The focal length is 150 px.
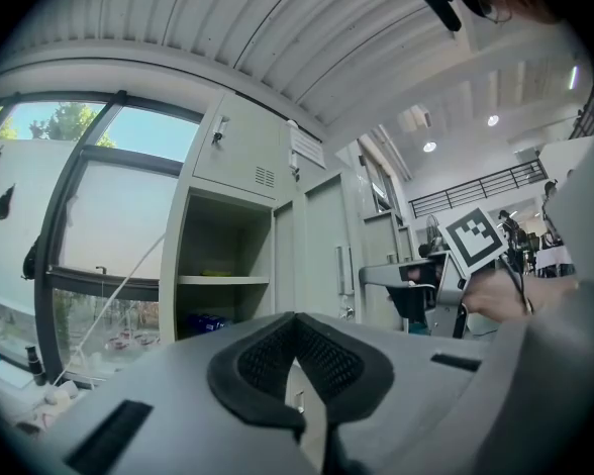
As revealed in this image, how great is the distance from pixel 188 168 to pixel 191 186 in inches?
2.12

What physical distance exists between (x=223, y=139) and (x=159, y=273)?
868mm

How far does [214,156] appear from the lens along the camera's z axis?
14.59 inches

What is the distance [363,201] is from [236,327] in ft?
3.462

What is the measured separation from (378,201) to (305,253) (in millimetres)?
3787

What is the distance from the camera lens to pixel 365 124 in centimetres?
135.4

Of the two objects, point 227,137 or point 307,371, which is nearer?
point 307,371

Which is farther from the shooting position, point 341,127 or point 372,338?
point 341,127

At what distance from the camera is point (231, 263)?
67.2cm

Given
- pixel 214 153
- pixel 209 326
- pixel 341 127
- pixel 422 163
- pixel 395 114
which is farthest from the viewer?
pixel 422 163

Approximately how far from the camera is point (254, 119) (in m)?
0.493

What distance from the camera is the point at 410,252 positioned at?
633mm

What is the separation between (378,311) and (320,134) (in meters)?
1.885

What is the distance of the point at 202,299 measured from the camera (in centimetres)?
59.4

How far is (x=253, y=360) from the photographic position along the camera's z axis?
0.061 m

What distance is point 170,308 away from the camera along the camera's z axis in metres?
0.239

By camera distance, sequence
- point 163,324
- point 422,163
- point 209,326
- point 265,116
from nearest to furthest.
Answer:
point 163,324
point 209,326
point 265,116
point 422,163

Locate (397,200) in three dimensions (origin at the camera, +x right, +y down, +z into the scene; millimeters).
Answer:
(3609, -1328, 4835)

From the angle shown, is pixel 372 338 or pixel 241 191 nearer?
pixel 372 338

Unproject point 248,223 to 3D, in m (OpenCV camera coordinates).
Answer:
(-0.199, -0.056, 0.600)

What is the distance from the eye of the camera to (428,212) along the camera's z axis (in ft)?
15.112

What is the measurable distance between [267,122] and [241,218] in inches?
16.23

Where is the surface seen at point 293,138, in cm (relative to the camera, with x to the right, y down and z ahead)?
(-1.5, -44.3, 61.4)
